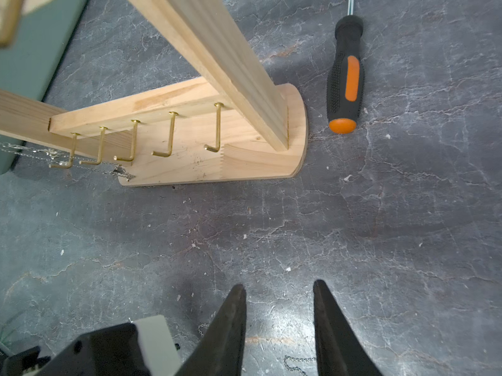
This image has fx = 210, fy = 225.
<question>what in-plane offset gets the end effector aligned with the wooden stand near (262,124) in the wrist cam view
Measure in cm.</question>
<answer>Left: 1.2cm, up: 5.5cm.</answer>
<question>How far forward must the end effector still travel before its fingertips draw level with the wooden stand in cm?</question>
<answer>9.1cm.</answer>
